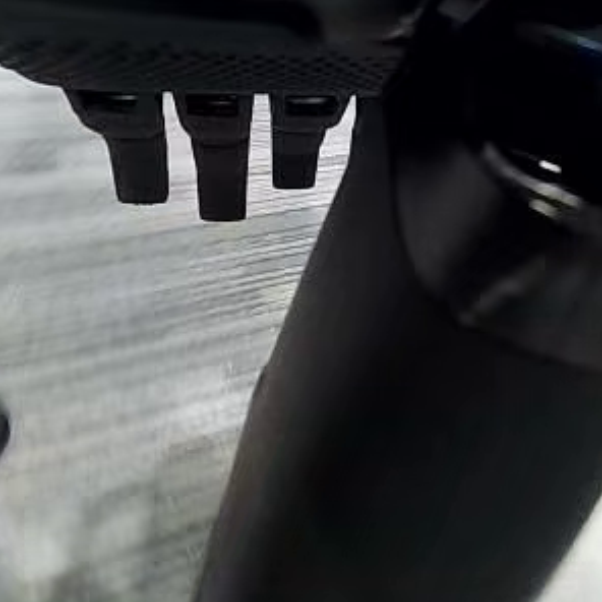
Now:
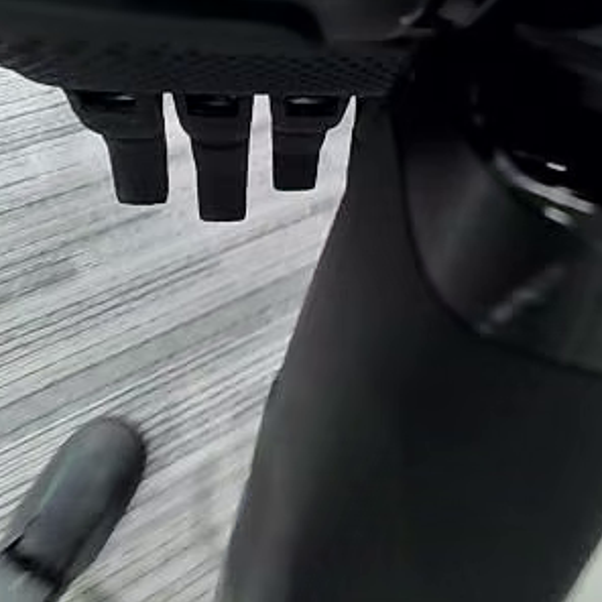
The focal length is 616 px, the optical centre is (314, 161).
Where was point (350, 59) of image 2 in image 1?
on the gripper
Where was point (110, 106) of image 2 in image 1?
on the gripper
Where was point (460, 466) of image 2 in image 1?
on the gripper
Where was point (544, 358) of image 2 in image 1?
on the gripper
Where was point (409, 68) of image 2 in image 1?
on the gripper
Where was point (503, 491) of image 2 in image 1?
on the gripper
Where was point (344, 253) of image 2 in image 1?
on the gripper
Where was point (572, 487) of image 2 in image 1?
on the gripper
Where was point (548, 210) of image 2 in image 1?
on the gripper
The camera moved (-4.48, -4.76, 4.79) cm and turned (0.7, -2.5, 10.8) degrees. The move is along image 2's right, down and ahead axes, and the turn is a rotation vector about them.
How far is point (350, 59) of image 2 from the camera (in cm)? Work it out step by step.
Same point in image 1: it moves with the camera, so can't triangulate
Depth ≈ 6.8 cm
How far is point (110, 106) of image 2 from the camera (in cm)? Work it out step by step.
Same point in image 1: it moves with the camera, so can't triangulate
Depth ≈ 11.1 cm
